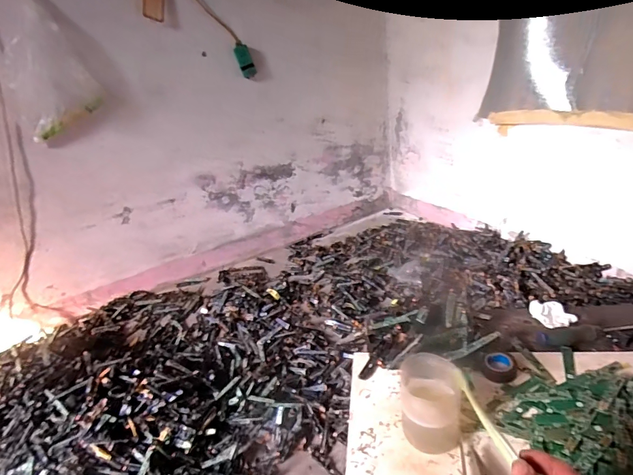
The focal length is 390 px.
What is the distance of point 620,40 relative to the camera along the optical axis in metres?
1.048

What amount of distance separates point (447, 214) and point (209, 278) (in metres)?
1.101

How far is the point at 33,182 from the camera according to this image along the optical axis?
1.270m

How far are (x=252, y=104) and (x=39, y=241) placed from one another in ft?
3.002

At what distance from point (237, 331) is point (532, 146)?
1.201 m

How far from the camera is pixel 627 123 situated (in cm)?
110.6

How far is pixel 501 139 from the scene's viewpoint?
143.9 cm

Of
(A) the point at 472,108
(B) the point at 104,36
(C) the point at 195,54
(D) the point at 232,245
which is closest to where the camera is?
(B) the point at 104,36

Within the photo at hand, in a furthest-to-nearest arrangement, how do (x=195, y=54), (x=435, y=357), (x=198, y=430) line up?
(x=195, y=54) > (x=198, y=430) > (x=435, y=357)

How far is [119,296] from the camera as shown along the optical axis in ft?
5.231

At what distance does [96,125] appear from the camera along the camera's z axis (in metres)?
1.278

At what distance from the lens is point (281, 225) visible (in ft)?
5.987

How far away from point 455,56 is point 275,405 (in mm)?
1362

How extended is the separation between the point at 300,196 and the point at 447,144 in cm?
68.0

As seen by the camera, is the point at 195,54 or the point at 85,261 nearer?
the point at 195,54

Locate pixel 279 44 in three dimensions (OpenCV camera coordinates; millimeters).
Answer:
(-142, -744, 1511)

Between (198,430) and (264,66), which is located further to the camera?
(264,66)

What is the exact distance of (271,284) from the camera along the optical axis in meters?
1.572

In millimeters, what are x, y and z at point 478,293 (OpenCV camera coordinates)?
(548, 189, 1333)

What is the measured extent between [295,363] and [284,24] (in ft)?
4.026

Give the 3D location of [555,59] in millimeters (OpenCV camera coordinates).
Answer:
(714, -533, 1173)

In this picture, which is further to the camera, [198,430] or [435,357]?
[198,430]

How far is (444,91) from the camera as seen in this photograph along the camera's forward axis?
158.5cm
